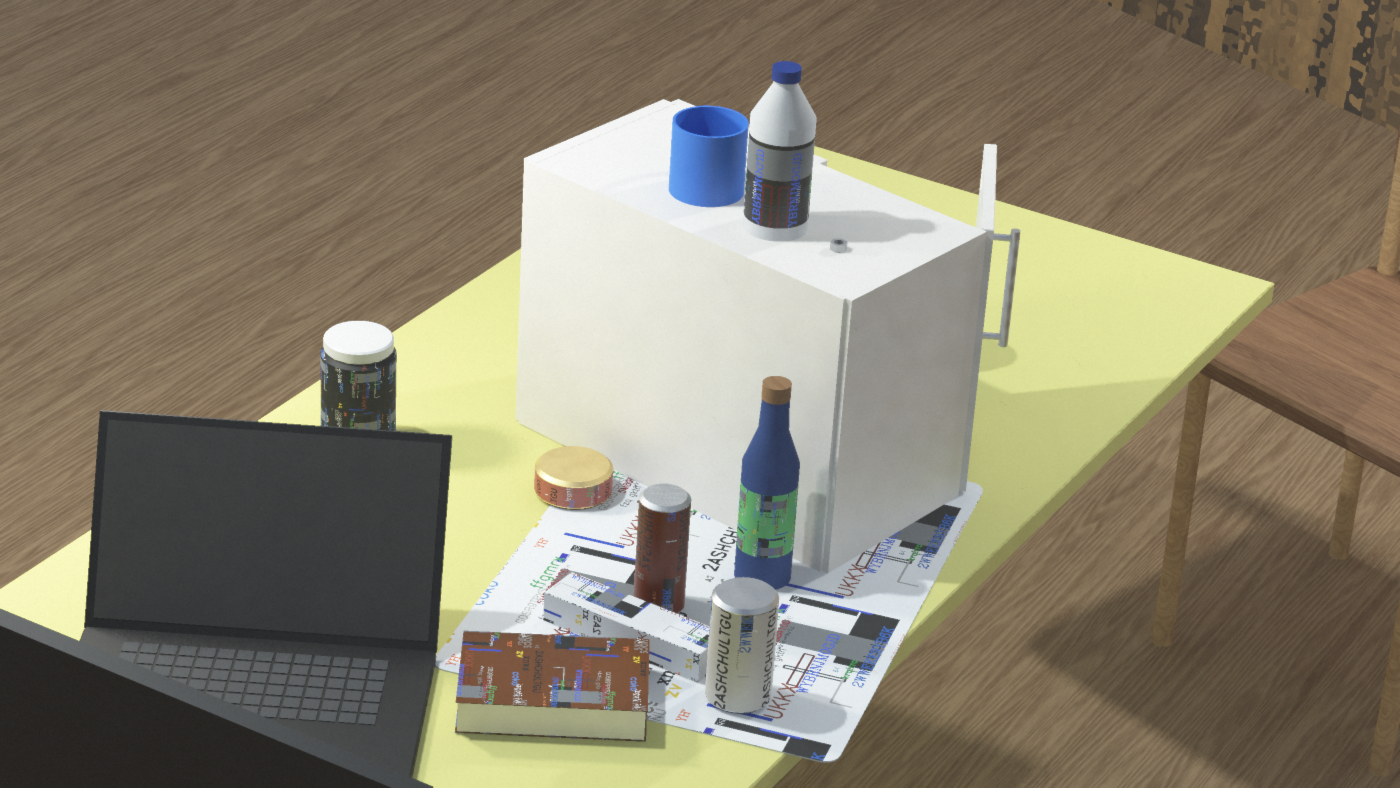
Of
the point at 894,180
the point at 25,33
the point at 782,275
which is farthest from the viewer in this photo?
the point at 25,33

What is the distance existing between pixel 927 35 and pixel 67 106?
1.634 m

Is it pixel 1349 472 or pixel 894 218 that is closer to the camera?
pixel 894 218

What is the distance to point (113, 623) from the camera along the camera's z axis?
340.3cm

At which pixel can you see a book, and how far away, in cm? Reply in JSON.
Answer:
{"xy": [553, 686], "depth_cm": 331.5}

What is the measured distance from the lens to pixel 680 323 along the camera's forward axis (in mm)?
3604

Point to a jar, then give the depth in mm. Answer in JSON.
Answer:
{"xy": [358, 377], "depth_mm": 3674}

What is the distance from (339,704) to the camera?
10.857 ft

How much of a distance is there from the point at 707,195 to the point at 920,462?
1.207ft

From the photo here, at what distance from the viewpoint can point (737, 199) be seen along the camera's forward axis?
11.868ft

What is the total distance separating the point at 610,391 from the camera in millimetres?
3713

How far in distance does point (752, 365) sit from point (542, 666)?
0.419 meters

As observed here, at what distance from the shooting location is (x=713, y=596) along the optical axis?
331.7cm

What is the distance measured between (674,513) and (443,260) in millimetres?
2205

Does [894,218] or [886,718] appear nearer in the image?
[894,218]

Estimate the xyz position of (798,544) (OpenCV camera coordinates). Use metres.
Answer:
(0.104, 0.159, 3.600)

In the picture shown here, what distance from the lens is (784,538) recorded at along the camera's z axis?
3530 mm

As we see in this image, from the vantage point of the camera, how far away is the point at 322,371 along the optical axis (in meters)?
3.698

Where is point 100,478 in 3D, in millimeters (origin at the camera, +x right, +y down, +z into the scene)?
(-598, 84, 3406)
